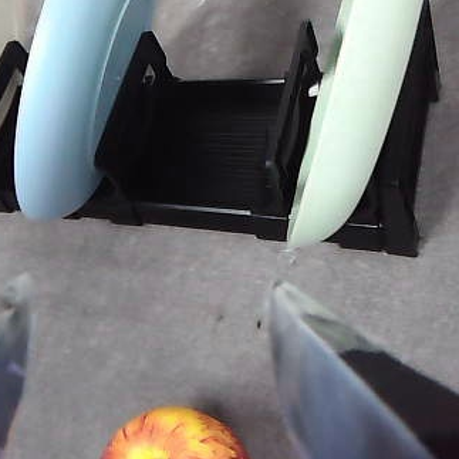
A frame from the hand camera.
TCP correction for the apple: 15 millimeters to the right, 144 millimeters down
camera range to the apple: 290 millimeters
